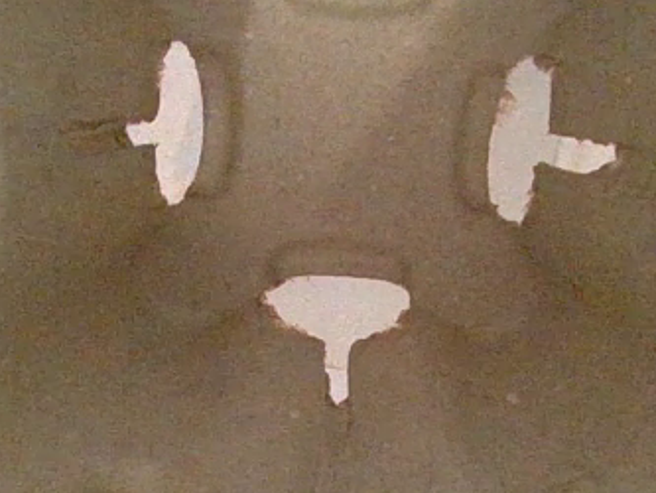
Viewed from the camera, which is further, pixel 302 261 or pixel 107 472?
pixel 302 261

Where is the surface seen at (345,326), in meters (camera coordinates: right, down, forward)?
(0.003, 0.013, 0.124)

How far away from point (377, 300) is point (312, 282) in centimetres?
1.1

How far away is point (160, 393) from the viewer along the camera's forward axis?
0.334ft

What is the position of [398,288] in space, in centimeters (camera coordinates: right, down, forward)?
(1.1, 0.7, 12.3)

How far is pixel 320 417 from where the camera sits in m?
0.102

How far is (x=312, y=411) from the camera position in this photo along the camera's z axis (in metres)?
0.103

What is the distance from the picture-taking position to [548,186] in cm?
11.0

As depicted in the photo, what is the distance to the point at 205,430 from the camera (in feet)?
0.318

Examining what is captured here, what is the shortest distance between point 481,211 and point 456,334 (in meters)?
0.019

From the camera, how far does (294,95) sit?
116 mm

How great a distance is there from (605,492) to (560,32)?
6.0cm

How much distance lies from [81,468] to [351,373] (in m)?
0.041

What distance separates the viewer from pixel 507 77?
0.115 metres

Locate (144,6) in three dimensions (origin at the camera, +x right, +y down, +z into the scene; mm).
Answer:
(-24, -31, 103)

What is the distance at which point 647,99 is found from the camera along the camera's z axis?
9.0 centimetres

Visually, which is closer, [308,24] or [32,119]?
[32,119]

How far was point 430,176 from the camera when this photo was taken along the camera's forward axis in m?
0.120

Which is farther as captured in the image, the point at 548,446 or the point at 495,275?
the point at 495,275

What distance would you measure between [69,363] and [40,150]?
0.027 m
